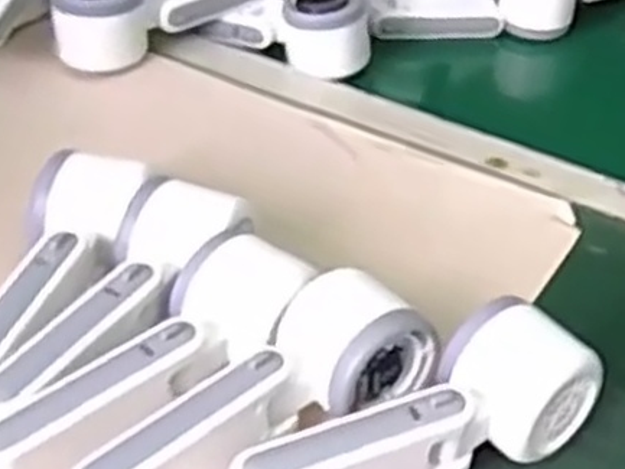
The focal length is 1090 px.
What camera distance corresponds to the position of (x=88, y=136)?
0.687 meters

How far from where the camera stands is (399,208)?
638 mm

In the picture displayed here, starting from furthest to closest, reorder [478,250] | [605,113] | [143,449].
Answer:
[605,113] > [478,250] > [143,449]

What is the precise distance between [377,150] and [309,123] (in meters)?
0.050

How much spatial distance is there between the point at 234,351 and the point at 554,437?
5.90 inches

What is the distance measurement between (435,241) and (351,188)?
62mm

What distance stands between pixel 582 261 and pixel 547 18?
0.281 meters

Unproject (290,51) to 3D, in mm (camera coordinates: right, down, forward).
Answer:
(-16, -131, 778)

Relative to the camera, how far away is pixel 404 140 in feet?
2.269

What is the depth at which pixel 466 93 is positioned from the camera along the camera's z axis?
102.3 cm

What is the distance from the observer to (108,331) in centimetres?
51.1

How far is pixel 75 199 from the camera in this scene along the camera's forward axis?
56.6 cm

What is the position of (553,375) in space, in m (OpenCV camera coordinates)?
(0.105, 0.062, 0.472)

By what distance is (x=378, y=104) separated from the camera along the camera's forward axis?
72.8cm

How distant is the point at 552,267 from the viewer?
60.6 centimetres

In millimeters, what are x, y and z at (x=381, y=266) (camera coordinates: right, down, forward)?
(39, 17, 606)

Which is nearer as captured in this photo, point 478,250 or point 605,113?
point 478,250

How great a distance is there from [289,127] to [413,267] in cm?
14.3

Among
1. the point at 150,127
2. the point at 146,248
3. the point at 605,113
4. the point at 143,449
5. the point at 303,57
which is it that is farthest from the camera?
the point at 605,113

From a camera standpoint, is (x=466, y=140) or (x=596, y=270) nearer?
(x=596, y=270)

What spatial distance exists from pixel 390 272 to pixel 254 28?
266 mm

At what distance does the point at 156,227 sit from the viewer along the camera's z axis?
0.552m

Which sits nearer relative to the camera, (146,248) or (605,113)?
(146,248)
